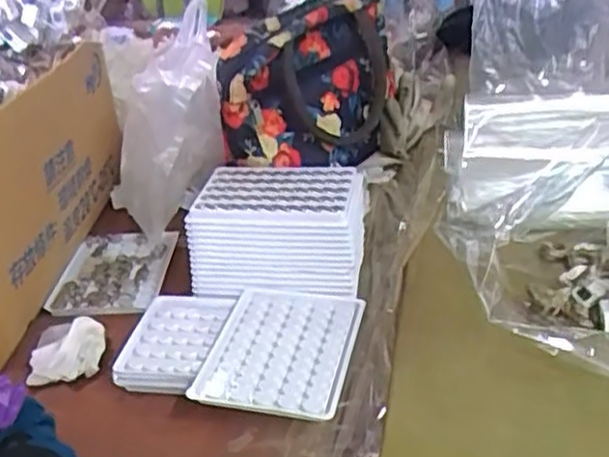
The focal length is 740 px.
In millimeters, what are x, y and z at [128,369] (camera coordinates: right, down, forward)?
(-120, 97, 504)

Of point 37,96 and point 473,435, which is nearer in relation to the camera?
point 473,435

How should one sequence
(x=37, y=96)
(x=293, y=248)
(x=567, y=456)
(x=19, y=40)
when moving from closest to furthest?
1. (x=567, y=456)
2. (x=293, y=248)
3. (x=37, y=96)
4. (x=19, y=40)

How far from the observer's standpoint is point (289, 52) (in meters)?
0.677

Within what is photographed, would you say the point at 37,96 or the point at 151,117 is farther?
the point at 151,117

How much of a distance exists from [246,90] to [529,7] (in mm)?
359

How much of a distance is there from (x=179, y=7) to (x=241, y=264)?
1937mm

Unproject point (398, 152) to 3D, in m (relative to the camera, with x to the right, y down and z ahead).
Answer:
(0.095, -0.077, 0.757)

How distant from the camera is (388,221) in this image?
66.7cm

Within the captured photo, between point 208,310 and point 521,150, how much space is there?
32.2 cm

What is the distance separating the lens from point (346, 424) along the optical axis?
462 mm

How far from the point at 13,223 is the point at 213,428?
0.718 ft

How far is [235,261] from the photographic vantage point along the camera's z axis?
56.8cm

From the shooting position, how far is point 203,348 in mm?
523

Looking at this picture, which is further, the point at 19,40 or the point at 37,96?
the point at 19,40

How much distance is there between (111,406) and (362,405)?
172 mm

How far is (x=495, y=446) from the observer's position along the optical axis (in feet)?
1.280

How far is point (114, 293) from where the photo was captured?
0.610 metres

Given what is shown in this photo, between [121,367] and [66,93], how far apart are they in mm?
281

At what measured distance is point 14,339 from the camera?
0.557 m

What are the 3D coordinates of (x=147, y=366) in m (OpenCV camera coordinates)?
(-0.108, 0.095, 0.505)

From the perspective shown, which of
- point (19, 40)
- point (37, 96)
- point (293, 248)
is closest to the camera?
point (293, 248)

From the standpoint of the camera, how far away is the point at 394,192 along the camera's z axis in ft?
2.360
